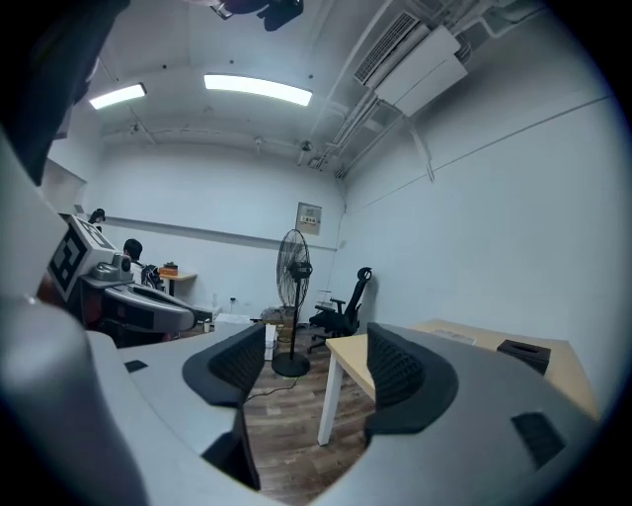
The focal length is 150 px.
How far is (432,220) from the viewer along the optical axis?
1.19 metres

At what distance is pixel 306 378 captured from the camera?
1125 millimetres

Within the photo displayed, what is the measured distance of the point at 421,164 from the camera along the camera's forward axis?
1.30m

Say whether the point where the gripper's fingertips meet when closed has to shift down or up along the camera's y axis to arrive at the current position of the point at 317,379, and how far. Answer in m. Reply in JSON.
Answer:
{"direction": "down", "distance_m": 1.153}

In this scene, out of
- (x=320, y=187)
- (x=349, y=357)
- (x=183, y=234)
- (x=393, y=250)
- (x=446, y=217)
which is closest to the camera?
(x=349, y=357)

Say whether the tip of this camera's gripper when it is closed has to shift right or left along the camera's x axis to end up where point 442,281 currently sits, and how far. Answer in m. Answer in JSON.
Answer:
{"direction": "right", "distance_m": 1.080}

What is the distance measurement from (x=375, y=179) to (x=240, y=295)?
2744 mm

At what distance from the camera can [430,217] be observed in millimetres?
1210

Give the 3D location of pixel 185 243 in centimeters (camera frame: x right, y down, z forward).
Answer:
(-205.1, -8.9, 187.0)

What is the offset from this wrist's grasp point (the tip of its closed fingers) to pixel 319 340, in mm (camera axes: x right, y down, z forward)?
(43, 1258, 1835)

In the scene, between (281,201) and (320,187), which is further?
(320,187)

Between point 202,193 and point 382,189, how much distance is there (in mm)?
2737

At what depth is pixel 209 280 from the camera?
1.99m

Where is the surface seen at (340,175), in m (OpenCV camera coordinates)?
(0.463, -1.472, 2.763)

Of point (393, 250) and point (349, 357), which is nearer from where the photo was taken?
point (349, 357)

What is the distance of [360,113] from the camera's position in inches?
58.08

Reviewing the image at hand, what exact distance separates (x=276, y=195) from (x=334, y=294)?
199.8 cm

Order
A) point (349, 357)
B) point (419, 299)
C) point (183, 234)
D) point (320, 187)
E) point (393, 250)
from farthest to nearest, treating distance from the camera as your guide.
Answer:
point (320, 187)
point (183, 234)
point (393, 250)
point (419, 299)
point (349, 357)

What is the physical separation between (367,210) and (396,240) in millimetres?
749

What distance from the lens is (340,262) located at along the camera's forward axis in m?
2.61

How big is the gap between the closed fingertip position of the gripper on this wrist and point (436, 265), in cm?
146.4

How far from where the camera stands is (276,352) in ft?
4.94

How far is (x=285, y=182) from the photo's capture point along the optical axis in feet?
8.06

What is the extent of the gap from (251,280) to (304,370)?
152.6 cm

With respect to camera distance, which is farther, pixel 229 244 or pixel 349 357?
pixel 229 244

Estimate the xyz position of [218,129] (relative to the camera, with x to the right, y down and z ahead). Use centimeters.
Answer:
(-165.1, -200.9, 182.4)

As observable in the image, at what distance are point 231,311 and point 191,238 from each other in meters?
1.31
